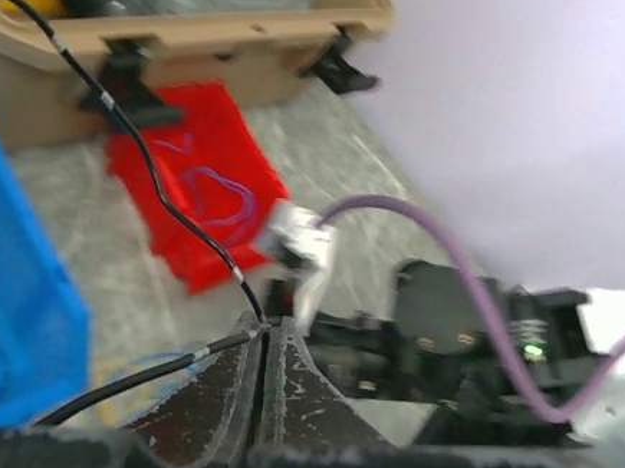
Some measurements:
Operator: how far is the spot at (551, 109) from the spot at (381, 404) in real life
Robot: 411 mm
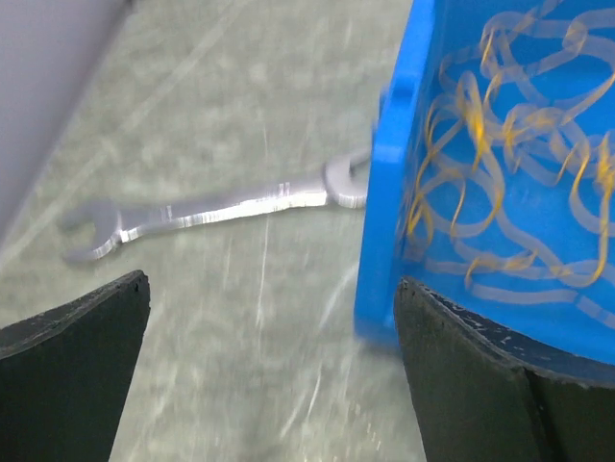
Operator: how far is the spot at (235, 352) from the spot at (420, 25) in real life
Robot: 179 mm
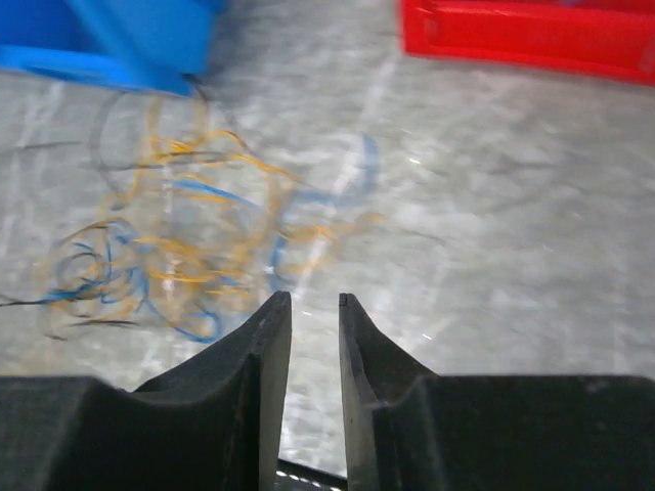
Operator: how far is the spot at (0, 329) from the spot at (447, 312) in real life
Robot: 413 mm
